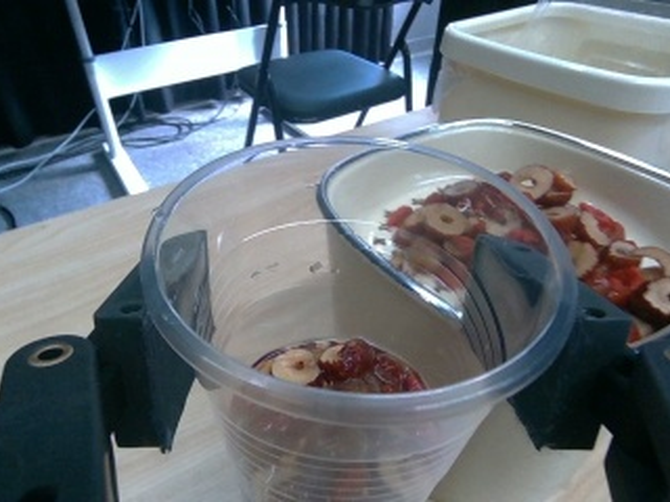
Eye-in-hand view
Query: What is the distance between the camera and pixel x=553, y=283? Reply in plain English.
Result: The camera's distance to pixel x=553, y=283 comes out to 3.2 in.
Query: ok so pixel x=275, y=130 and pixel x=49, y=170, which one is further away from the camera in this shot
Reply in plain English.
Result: Looking at pixel x=275, y=130 and pixel x=49, y=170, the one further back is pixel x=49, y=170.
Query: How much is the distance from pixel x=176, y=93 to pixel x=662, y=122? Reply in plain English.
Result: Between pixel x=176, y=93 and pixel x=662, y=122, the distance is 87.1 in.
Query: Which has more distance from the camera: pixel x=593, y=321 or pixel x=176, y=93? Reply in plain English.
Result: Comparing pixel x=176, y=93 with pixel x=593, y=321, the object at greater depth is pixel x=176, y=93.
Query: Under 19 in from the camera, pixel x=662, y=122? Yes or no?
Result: Yes.
